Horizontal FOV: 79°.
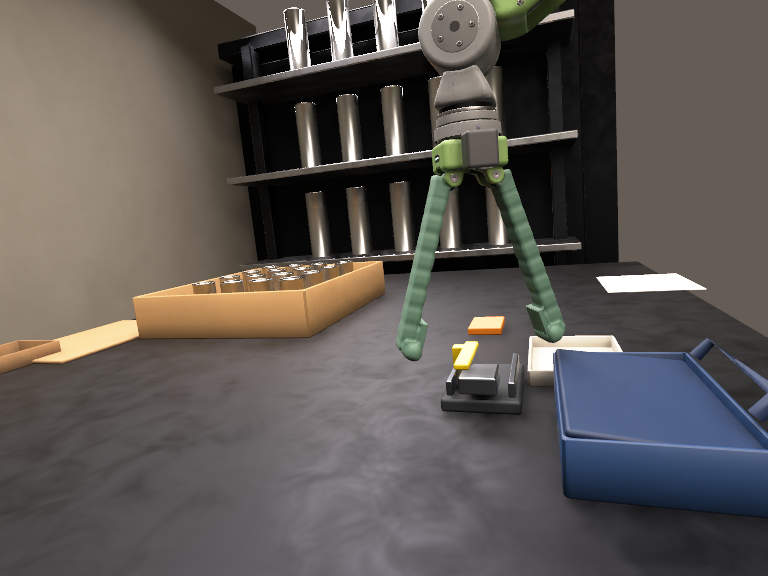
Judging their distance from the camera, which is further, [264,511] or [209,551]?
[264,511]

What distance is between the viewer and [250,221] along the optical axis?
8.454 feet

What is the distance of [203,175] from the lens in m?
2.228

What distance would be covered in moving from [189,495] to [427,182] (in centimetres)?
179.3

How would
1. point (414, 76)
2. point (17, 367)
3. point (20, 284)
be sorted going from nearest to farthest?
point (17, 367), point (20, 284), point (414, 76)

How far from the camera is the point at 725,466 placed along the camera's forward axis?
31.7 cm

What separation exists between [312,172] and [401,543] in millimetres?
1713

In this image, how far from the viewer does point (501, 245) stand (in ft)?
5.851

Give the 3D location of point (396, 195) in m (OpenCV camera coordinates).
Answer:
(0.052, -0.386, 1.927)

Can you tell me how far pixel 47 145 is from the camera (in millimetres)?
1522

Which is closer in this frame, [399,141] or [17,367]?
[17,367]

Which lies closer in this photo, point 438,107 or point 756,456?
point 756,456

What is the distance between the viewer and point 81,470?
47.5 centimetres

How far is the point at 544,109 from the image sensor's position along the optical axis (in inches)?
72.67

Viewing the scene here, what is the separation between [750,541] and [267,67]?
7.783 feet

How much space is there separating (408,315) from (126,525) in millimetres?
311

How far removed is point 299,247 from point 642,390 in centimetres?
200.4

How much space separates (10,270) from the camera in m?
1.400

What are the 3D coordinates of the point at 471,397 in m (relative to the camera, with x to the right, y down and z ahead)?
(0.100, 0.125, 0.526)

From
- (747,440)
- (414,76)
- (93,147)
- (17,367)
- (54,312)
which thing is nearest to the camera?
(747,440)

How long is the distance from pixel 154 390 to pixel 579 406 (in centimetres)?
60.7

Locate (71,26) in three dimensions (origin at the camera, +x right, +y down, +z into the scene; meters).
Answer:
(-1.096, -0.917, 1.618)

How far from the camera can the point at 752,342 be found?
0.666 m
